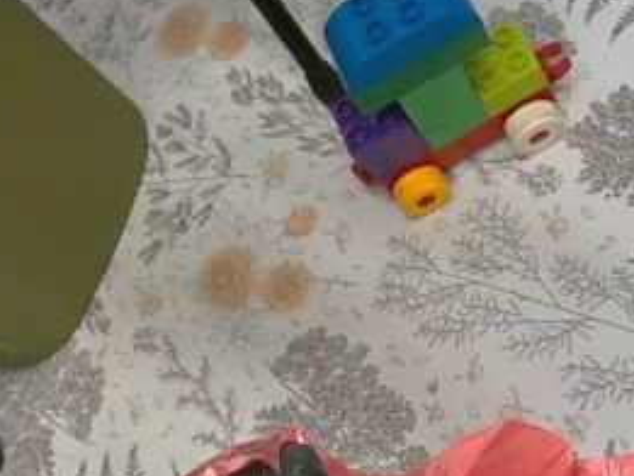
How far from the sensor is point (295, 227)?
548 mm

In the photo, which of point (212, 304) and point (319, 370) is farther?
point (212, 304)

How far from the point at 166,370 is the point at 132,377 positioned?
0.024 meters

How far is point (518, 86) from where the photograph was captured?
0.470 metres

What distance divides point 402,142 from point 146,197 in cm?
19.9

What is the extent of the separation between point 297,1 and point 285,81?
0.179 feet

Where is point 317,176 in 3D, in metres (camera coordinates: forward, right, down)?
(0.553, 0.000, -0.034)

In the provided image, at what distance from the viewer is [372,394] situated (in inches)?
19.32

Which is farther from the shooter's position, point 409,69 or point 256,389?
point 256,389

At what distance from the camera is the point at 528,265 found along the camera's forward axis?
0.479m

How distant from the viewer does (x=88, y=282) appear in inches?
23.17

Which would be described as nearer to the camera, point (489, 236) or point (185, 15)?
point (489, 236)

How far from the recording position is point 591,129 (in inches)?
19.28

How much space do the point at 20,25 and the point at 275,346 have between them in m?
0.218

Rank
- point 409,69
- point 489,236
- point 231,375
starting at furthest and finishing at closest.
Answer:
point 231,375 → point 489,236 → point 409,69

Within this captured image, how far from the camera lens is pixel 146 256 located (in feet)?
1.929

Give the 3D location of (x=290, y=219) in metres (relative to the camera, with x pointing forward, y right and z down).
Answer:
(0.550, -0.016, -0.010)

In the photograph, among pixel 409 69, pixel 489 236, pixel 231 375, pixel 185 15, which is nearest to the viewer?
pixel 409 69

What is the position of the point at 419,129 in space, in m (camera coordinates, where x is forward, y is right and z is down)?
(0.469, 0.049, -0.051)

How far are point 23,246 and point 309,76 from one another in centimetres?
18.6

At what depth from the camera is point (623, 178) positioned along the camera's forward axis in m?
0.474

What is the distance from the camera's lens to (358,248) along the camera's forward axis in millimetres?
524

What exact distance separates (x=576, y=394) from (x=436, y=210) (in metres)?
0.124
